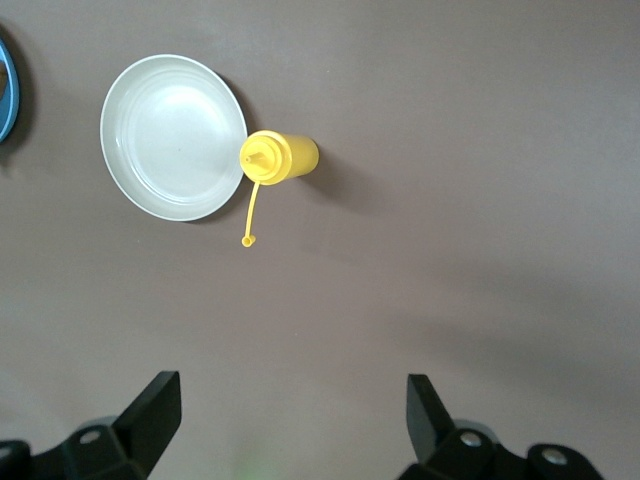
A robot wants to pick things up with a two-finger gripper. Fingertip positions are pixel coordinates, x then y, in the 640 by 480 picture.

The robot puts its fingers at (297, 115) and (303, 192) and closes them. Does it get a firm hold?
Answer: No

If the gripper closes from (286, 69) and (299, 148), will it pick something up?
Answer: No

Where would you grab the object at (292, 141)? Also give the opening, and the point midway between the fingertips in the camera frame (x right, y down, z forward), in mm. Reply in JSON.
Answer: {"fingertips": [[267, 118], [275, 194]], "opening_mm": 68, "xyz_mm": [-47, -77, 353]}

